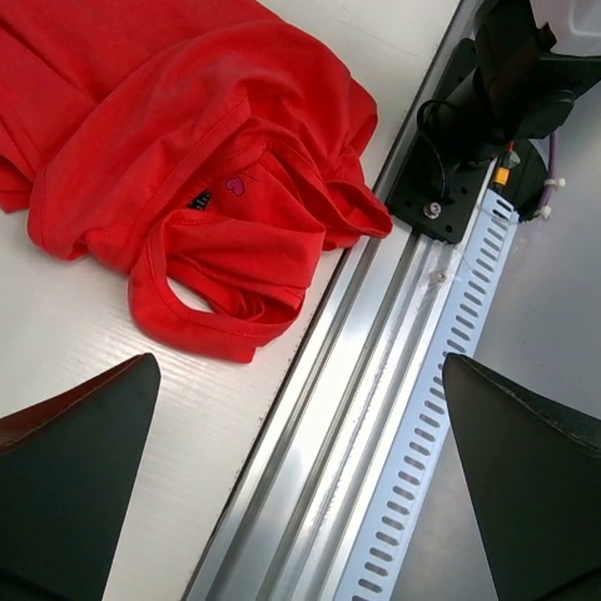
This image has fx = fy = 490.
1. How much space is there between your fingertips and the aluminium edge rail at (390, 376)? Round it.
23 centimetres.
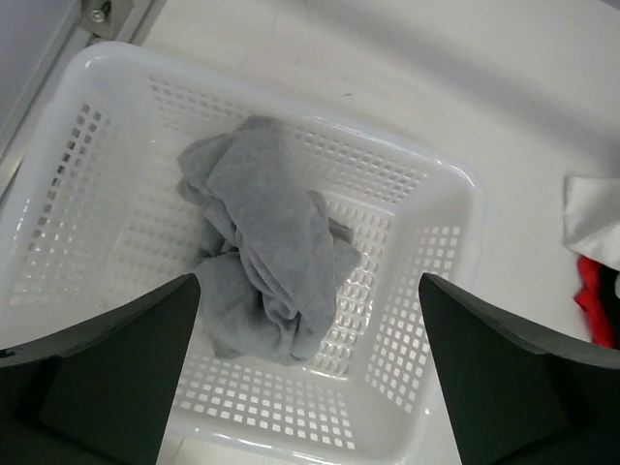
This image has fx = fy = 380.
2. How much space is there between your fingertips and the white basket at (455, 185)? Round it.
22 centimetres.
